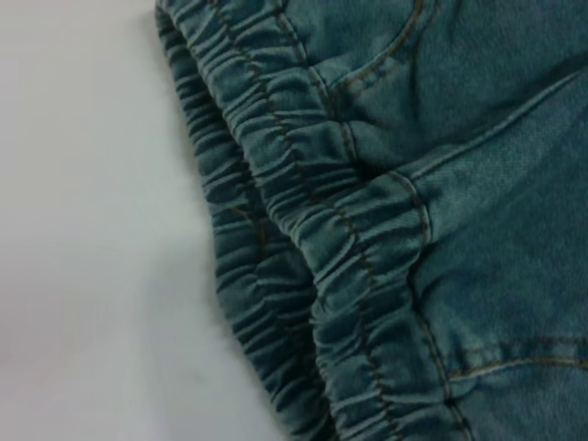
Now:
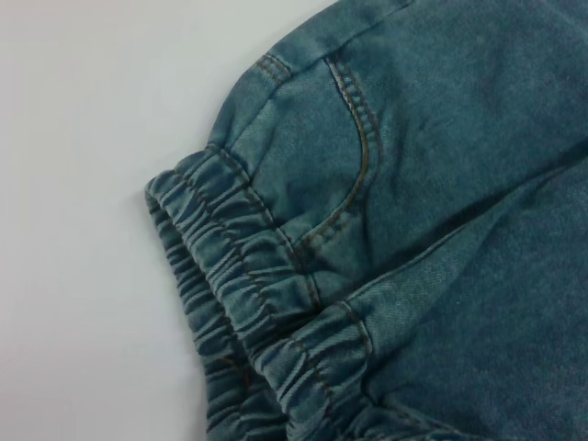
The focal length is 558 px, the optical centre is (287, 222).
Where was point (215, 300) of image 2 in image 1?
[231, 142]
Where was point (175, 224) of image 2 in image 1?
[190, 47]
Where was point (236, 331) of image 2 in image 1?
[255, 176]
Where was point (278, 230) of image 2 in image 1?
[312, 68]
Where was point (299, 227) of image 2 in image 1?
[337, 68]
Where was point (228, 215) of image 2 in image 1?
[254, 44]
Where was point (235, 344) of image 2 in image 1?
[251, 194]
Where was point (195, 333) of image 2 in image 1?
[205, 177]
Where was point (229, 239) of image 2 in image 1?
[253, 72]
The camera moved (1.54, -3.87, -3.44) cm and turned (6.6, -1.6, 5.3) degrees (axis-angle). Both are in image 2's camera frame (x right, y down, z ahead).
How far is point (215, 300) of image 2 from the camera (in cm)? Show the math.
Match in image 1: (231, 142)
Lens distortion: small
Corrected for the turn = (231, 142) rotated by (-6.6, 1.6, -5.3) degrees = (243, 212)
Shift in y = 212 - 300 = -88 px
Pixels from centre = 212 - 222 = -10 px
Depth = (focal length * move down - pixels from centre * move ahead) / shift = (558 * (-3.87) - (-10) * (-3.44)) / (-88) = (-2159.46 - 34.4) / (-88) = -2193.86 / (-88) = 24.9 cm
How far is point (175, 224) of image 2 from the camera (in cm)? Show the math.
Match in image 1: (190, 47)
Lens distortion: small
Corrected for the turn = (190, 47) rotated by (-6.6, 1.6, -5.3) degrees = (196, 125)
Shift in y = 125 - 224 = -99 px
Pixels from centre = 125 - 222 = -97 px
Depth = (focal length * move down - pixels from centre * move ahead) / shift = (558 * (-3.87) - (-97) * (-3.44)) / (-99) = (-2159.46 - 333.68) / (-99) = -2493.14 / (-99) = 25.2 cm
